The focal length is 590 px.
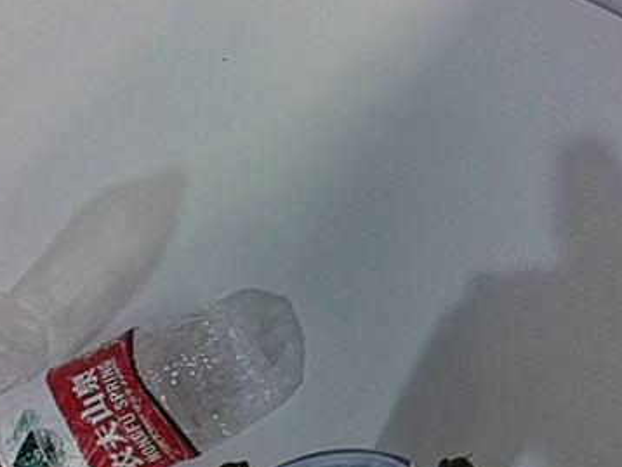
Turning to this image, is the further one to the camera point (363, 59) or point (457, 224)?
point (363, 59)

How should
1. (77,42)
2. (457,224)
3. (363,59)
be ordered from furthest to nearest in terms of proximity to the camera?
(77,42) → (363,59) → (457,224)

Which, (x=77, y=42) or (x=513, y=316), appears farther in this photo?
(x=77, y=42)

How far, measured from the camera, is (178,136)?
366 mm

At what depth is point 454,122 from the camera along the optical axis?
1.177 ft

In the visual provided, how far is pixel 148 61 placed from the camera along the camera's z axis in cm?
39.6

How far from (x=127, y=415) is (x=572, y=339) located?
0.741ft

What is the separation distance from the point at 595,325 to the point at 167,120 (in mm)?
288

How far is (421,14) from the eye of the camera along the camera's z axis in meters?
0.400

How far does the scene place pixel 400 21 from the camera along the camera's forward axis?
39.8cm

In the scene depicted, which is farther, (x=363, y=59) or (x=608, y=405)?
(x=363, y=59)

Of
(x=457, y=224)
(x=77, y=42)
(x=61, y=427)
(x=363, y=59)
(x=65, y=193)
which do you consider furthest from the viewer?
(x=77, y=42)

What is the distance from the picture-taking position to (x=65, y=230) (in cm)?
34.2

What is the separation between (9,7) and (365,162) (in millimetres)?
339

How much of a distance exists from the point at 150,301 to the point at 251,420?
0.091 metres

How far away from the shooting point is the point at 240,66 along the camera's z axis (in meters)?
0.387

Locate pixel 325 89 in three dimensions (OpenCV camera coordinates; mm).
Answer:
(9, -93, 375)

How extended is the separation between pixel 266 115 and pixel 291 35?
0.233 feet

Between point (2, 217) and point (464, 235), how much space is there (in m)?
0.286

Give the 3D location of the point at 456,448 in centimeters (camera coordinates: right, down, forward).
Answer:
(7.1, 10.8, 27.6)

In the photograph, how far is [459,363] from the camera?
11.63 inches

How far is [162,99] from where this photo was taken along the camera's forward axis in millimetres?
380

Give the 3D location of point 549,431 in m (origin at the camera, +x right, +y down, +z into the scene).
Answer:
(0.121, 0.103, 0.276)
